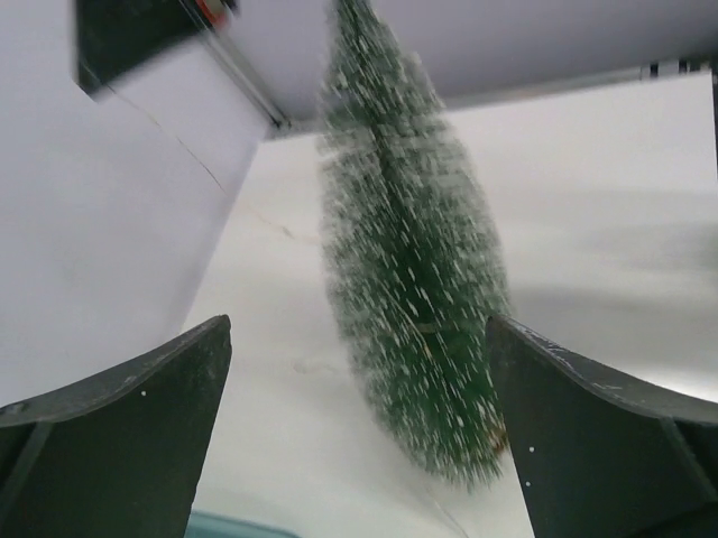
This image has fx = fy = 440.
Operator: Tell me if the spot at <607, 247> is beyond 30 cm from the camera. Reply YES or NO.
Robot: YES
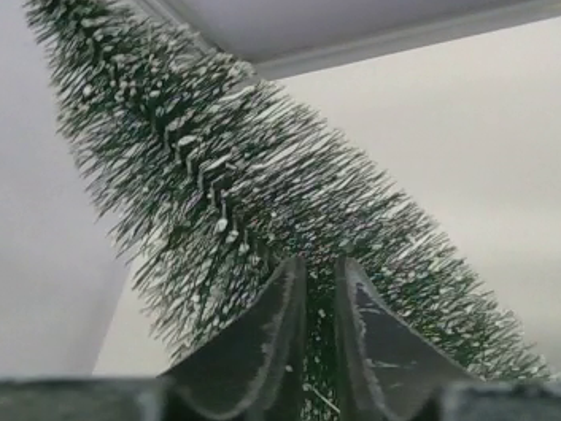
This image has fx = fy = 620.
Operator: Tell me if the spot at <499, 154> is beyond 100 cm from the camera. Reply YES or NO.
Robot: NO
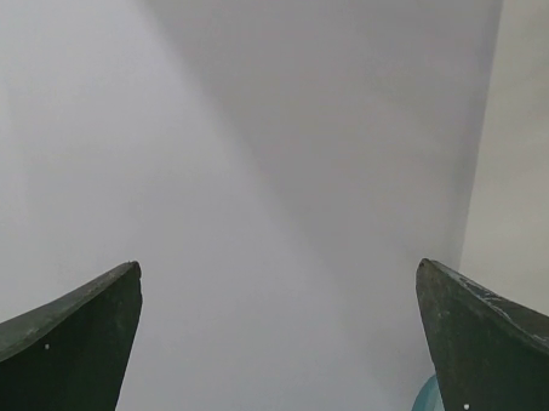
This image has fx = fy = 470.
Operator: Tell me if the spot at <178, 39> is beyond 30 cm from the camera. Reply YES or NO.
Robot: YES
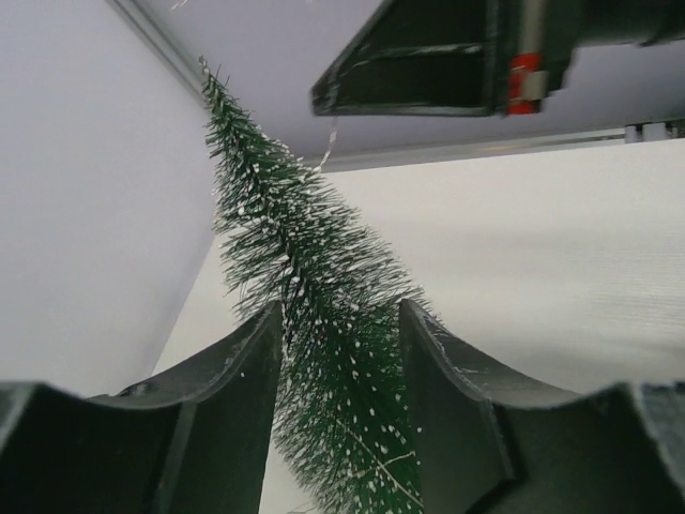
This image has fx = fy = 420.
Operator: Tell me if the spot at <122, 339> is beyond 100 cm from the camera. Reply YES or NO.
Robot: NO
